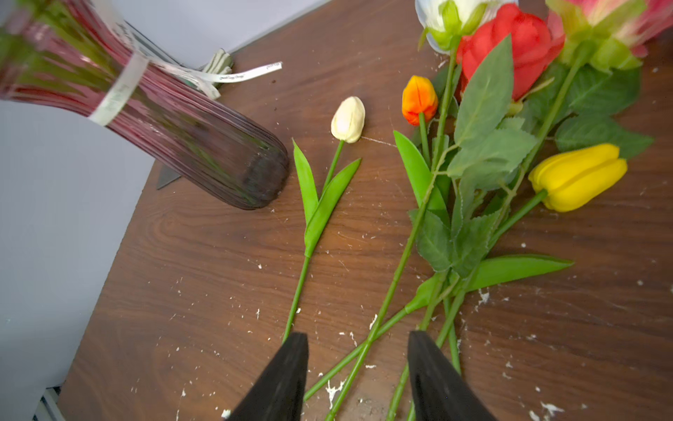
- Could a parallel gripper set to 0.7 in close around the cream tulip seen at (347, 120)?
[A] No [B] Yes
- A
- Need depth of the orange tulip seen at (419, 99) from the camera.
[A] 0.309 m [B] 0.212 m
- B
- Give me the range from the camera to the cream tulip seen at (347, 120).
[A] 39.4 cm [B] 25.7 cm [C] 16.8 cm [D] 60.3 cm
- B
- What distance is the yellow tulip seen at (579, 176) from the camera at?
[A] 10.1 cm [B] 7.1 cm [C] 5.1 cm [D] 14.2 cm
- D
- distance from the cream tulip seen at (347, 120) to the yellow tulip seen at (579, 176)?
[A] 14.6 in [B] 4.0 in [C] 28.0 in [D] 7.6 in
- D
